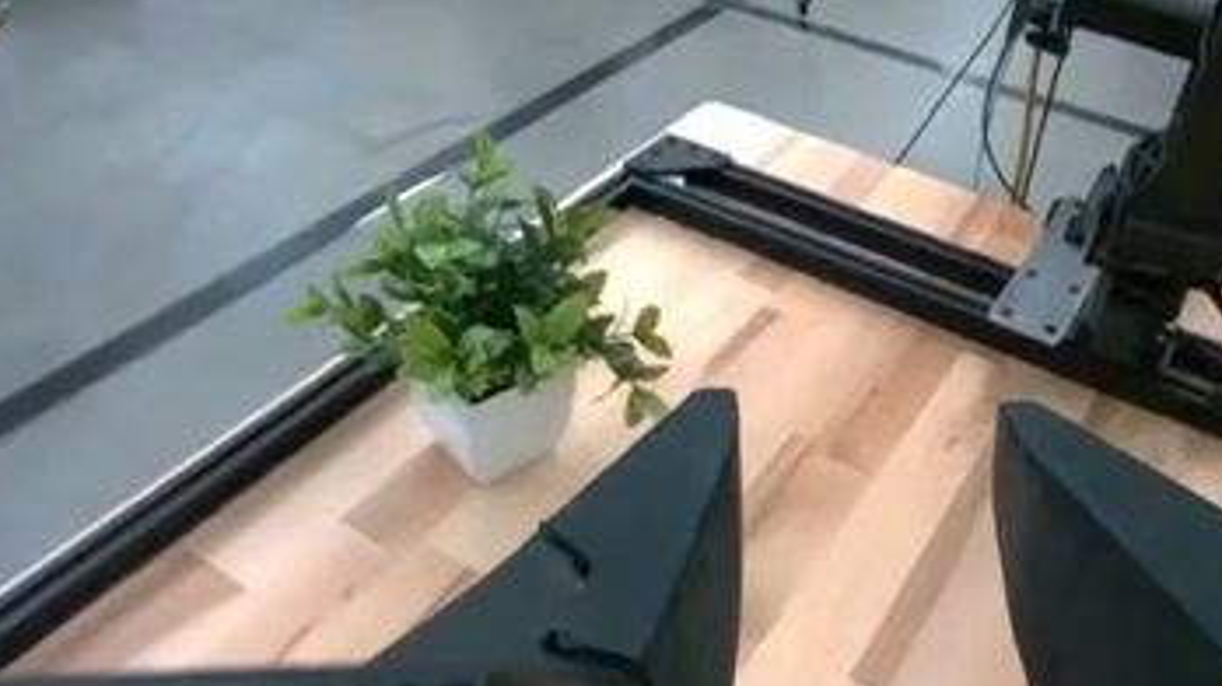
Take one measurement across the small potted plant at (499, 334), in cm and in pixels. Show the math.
Actual span: about 14.5 cm
Edges: (426, 417), (607, 213)
Span in pixels = sqrt((607 - 426)^2 + (417 - 213)^2) = 273 px
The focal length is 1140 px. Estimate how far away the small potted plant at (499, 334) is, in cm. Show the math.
Distance = focal length * actual span / span in pixels = 1140 * 14.5 / 273 = 60.5 cm
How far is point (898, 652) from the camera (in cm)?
55.5
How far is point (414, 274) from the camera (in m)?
0.550
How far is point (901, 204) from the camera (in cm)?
89.4
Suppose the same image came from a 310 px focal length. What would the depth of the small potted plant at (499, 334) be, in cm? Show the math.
Distance = focal length * actual span / span in pixels = 310 * 14.5 / 273 = 16.5 cm
